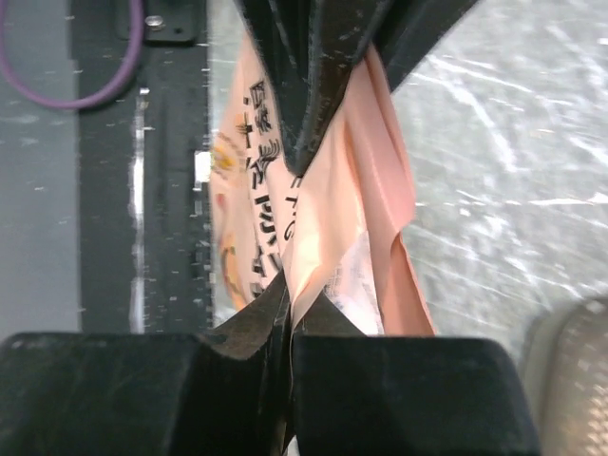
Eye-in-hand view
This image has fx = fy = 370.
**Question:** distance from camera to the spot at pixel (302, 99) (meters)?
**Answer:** 0.105 m

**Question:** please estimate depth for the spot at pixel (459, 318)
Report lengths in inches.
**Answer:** 14.9 in

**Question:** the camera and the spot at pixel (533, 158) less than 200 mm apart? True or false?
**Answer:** False

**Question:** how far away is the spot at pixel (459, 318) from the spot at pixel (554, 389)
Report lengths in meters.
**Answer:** 0.096 m

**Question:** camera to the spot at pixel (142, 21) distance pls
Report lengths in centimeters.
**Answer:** 34.6 cm

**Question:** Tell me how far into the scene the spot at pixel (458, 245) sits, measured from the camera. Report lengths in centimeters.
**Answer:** 38.2 cm

